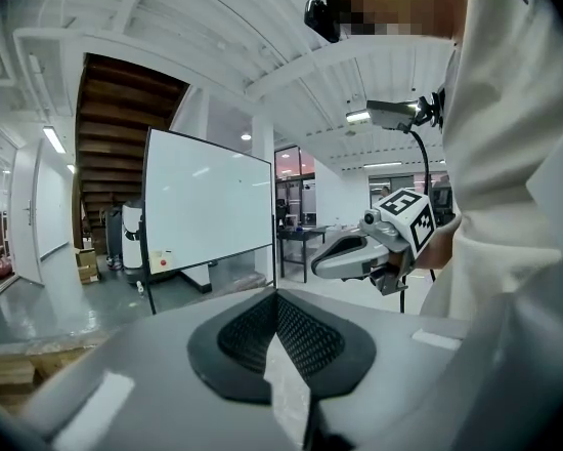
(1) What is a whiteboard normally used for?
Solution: Writing and drawing with markers
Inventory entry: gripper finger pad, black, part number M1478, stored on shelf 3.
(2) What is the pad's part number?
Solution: M1478
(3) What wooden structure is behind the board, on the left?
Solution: Staircase
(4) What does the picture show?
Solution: A wide-angle view from a gripper in an indoor workspace, with a whiteboard on a stand, a wooden staircase and another gripper carrying black-and-white markers.
(5) Give me the range from the camera to the whiteboard at pixel (207, 200). No need to be exact.
Solution: 1.0 m
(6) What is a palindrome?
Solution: It is a word or phrase that reads the same forwards and backwards.
(7) Straight-line distance, the surface at (141, 294) to the whiteboard at pixel (207, 200)? No need to be exact.
Solution: 1.4 m
